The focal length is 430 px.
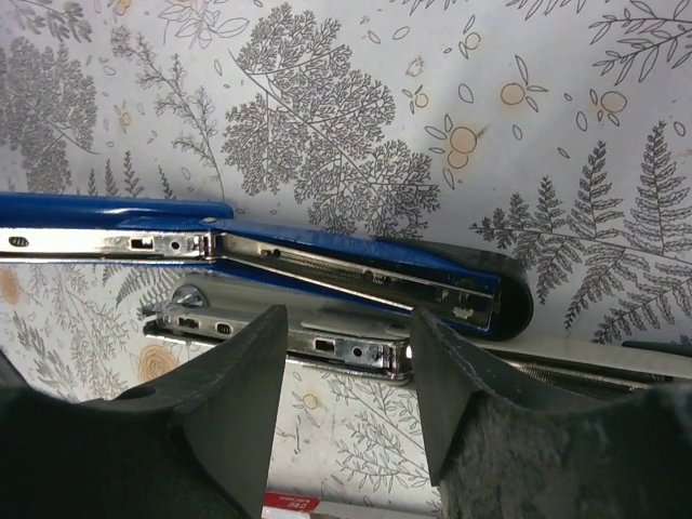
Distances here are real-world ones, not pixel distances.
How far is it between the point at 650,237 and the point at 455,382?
0.108m

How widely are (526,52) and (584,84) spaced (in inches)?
0.96

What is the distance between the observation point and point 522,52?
0.511 ft

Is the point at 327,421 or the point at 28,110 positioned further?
the point at 28,110

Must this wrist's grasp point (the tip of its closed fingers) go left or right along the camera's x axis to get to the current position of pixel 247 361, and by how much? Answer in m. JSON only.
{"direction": "left", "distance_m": 0.022}

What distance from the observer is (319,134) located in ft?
0.647

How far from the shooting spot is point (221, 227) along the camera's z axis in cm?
18.8

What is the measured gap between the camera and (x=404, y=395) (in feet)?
0.637

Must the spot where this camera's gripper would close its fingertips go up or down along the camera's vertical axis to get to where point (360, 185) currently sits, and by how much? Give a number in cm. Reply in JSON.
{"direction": "up", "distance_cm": 5.4}

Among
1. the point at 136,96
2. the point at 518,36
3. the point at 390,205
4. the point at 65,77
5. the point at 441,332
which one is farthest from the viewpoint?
the point at 65,77

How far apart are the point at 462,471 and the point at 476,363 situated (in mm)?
22

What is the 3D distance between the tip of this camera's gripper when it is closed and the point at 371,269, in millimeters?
21

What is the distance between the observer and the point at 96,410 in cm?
4.2

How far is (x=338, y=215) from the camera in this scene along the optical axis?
19.8cm

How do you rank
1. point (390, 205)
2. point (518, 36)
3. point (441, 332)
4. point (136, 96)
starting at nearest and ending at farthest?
point (441, 332)
point (518, 36)
point (390, 205)
point (136, 96)

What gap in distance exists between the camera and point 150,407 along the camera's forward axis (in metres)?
0.060

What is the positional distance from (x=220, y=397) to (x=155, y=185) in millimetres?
210

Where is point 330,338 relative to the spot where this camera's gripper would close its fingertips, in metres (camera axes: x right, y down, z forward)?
(-0.007, 0.011, 0.017)

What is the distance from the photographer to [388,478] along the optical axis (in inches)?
8.01

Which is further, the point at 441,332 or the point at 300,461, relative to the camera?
the point at 300,461

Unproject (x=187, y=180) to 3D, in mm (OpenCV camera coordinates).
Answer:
(-91, -47, 237)

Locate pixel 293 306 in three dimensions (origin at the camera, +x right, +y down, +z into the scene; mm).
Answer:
(-27, 20, 204)

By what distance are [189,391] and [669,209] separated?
0.158 meters

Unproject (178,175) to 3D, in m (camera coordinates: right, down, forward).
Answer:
(-0.097, -0.050, 0.240)

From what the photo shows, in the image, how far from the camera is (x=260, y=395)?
4.11 inches

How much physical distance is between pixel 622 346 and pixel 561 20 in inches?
4.71

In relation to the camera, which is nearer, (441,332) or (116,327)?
(441,332)
